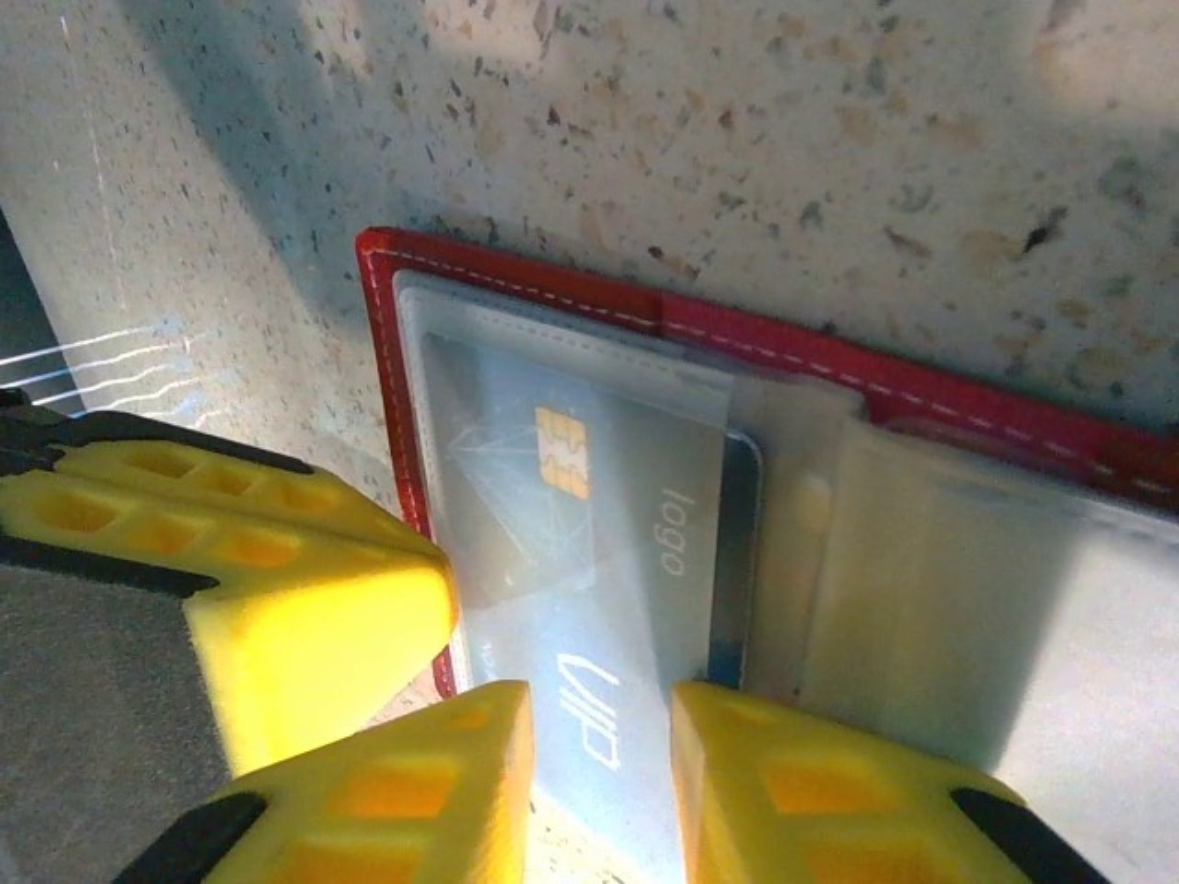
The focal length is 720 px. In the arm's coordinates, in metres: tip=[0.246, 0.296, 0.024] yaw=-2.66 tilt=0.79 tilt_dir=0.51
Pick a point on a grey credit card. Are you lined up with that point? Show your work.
Grey credit card: pixel (590, 535)
Going straight down, the gripper lands at: (644, 684)
Error right in the picture ~ -0.009 m
Error up in the picture ~ 0.020 m
Picture right, in the arm's axes = (cos(yaw), sin(yaw)) = (cos(-2.66), sin(-2.66)) = (-0.886, -0.463)
Picture up, in the arm's axes = (-sin(yaw), cos(yaw)) = (0.463, -0.886)
Move = error right * picture right + error up * picture up = -0.009 * (-0.886, -0.463) + 0.020 * (0.463, -0.886) = (0.017, -0.014) m
New position = tip + move = (0.246, 0.296) + (0.017, -0.014) = (0.263, 0.282) m
Length of the move = sqrt(0.017**2 + (-0.014)**2) = 0.022 m
Lined up (within 0.02 m)? 0.022 >= 0.02, so no
